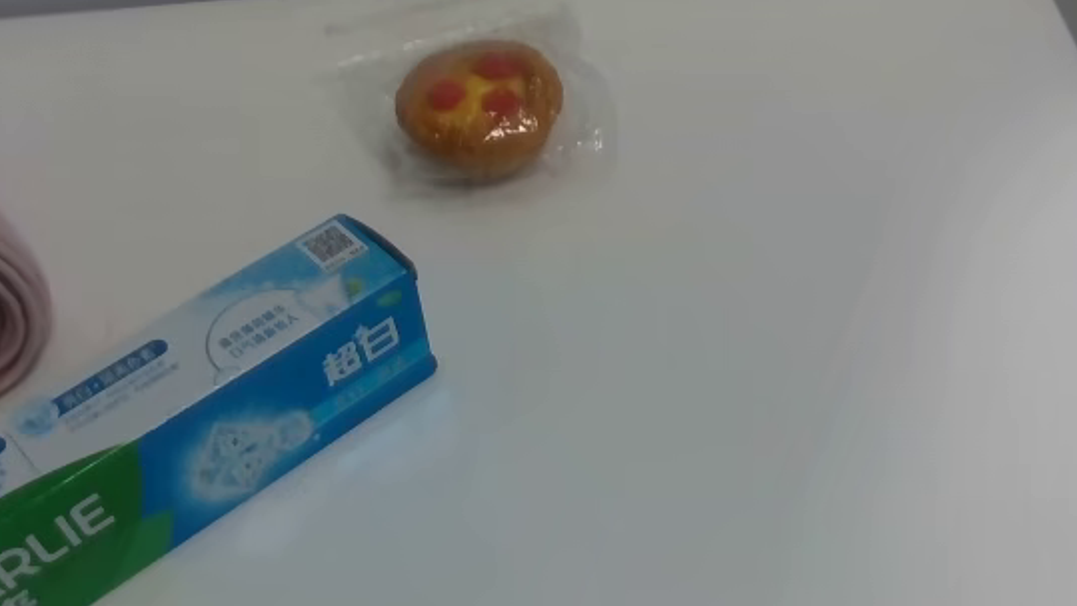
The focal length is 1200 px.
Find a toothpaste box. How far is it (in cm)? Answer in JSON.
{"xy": [188, 415], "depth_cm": 40.0}
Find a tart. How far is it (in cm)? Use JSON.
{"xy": [480, 107], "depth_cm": 51.8}
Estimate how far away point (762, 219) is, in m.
0.526
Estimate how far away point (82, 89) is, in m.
0.591
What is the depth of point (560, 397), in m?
0.469
